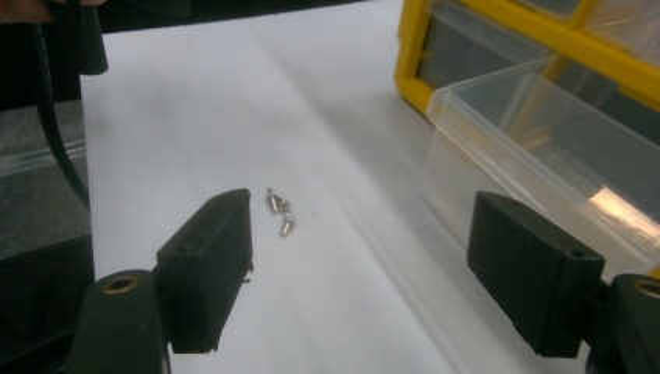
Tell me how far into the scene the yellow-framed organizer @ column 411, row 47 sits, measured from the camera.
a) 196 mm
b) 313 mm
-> b
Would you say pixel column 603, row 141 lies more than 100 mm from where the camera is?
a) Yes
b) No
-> a
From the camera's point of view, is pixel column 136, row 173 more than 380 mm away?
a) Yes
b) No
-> b
